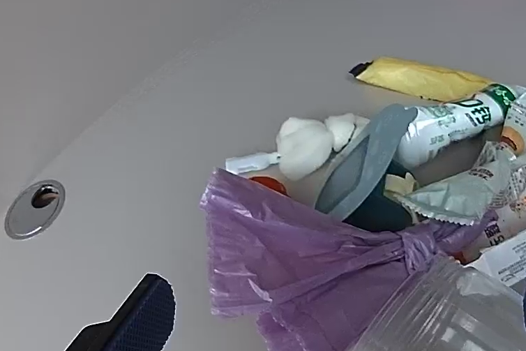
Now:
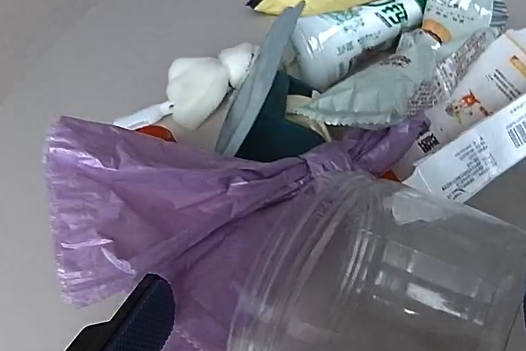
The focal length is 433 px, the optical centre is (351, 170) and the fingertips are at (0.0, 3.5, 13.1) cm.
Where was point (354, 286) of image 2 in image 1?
[427, 336]
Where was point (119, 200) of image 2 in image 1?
[262, 244]
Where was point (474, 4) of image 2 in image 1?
out of view
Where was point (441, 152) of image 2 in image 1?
[503, 245]
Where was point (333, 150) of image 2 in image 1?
[422, 232]
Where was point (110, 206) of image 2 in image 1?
[255, 248]
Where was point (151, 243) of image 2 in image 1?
[285, 281]
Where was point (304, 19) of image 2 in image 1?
[409, 113]
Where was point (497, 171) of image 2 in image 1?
out of view
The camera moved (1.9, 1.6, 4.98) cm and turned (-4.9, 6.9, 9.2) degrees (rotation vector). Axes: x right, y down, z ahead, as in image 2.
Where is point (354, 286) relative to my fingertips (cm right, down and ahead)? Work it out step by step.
Same point in image 1: (427, 336)
Lens distortion: too large to triangulate
Depth by eye: about 10.1 cm
Right of the camera = (x - centre x) * depth / focal length = (354 - 351) * 10.1 / 433 = 0.1 cm
Down from the camera = (y - centre y) * depth / focal length = (286 - 170) * 10.1 / 433 = 2.7 cm
Offset = (right, down, depth) - fingertips = (0.1, 2.7, 10.1) - (0.0, 3.5, 13.1) = (0.1, -0.8, -3.0) cm
Between the fingers? maybe
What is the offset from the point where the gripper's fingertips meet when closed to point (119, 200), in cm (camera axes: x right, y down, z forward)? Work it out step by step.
Same point in image 1: (262, 244)
Lens distortion: too large to triangulate
Depth by eye: about 11.8 cm
Right of the camera: about -7.1 cm
Down from the camera: about 0.9 cm
Offset = (right, down, depth) - fingertips = (-7.1, 0.9, 11.8) - (0.0, 3.5, 13.1) = (-7.1, -2.6, -1.3) cm
Between the fingers? no
